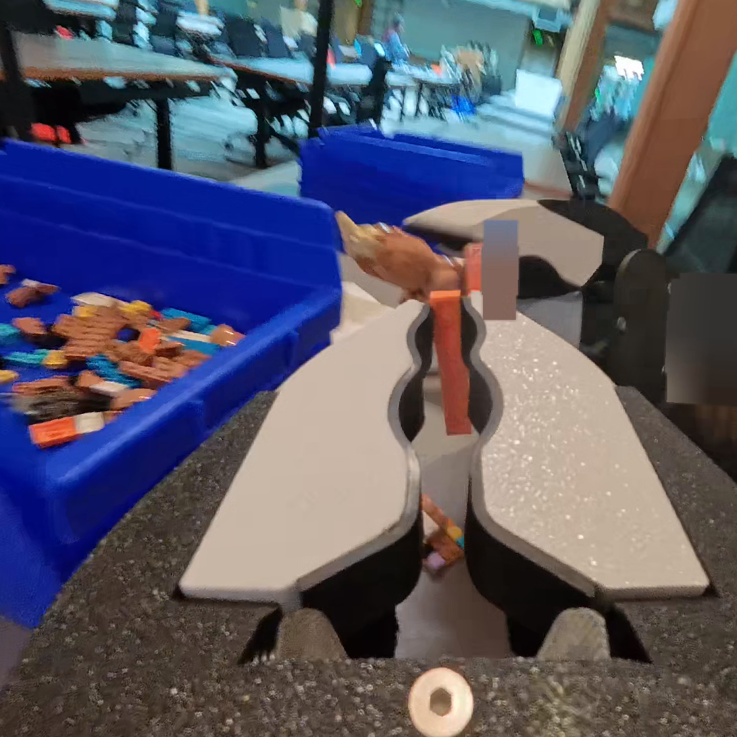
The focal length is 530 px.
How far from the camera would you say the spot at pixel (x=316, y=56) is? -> The camera is 1.433 m from the spot at pixel (x=316, y=56).
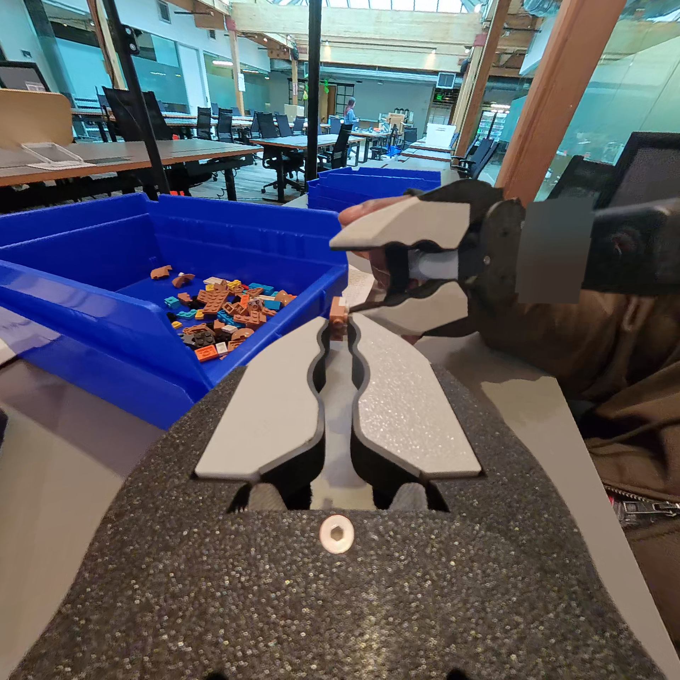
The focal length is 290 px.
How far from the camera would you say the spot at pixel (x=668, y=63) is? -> The camera is 2.386 m from the spot at pixel (x=668, y=63).
